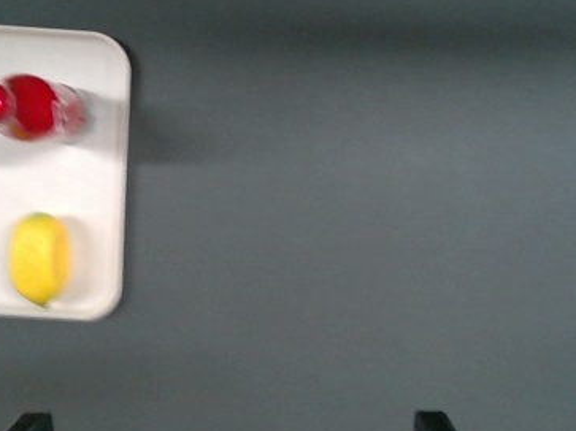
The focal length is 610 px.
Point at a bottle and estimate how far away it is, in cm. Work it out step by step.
Pixel: (27, 108)
Edges: (22, 75), (22, 138)
Apparent size = 138 - 75 = 63 px
Actual size ≈ 4.9 cm
Distance from the camera = focal length · actual size / apparent size = 610 · 4.9 / 63 = 47.4 cm
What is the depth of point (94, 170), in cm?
58.0
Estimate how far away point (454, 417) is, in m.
0.61
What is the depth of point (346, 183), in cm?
59.2
